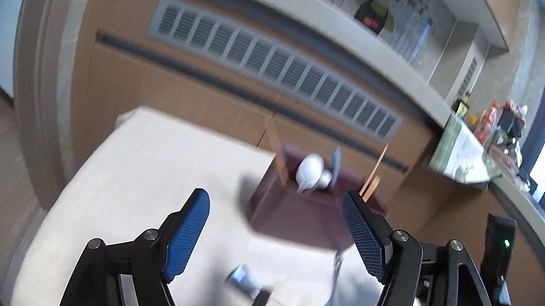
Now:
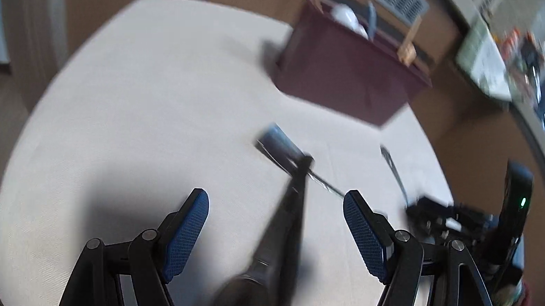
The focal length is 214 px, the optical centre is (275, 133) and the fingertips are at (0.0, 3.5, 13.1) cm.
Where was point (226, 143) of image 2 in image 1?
[205, 280]
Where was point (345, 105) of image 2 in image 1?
[306, 241]
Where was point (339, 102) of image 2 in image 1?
[301, 240]
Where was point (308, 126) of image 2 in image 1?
[271, 263]
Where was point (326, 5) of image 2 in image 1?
[293, 158]
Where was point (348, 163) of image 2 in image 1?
[302, 290]
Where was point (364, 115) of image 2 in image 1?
[325, 244]
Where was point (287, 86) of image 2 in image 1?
[259, 225]
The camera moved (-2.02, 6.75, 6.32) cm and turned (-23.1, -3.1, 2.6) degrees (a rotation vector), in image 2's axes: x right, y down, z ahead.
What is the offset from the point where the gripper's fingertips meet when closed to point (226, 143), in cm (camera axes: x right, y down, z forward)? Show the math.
Same point in image 1: (205, 280)
Lens distortion: too large to triangulate
Estimated depth ≈ 16.8 cm
Right of the camera = (x - centre x) · depth / focal length = (226 - 275) · 16.8 / 214 = -3.8 cm
Down from the camera = (y - centre y) · depth / focal length = (143 - 133) · 16.8 / 214 = 0.8 cm
Offset = (right, down, depth) - fingertips = (-3.8, 0.8, 16.8) - (0.0, 3.5, 13.1) = (-3.8, -2.7, 3.7) cm
Between the fingers? no
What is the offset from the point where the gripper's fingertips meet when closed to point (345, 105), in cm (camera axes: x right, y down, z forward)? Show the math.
Same point in image 1: (306, 241)
Lens distortion: too large to triangulate
Estimated depth ≈ 25.0 cm
Right of the camera ≈ 8.6 cm
Down from the camera ≈ -3.5 cm
Offset = (right, down, depth) - fingertips = (8.6, -3.5, 25.0) - (0.0, 3.5, 13.1) = (8.6, -7.0, 11.9) cm
Between the fingers? no
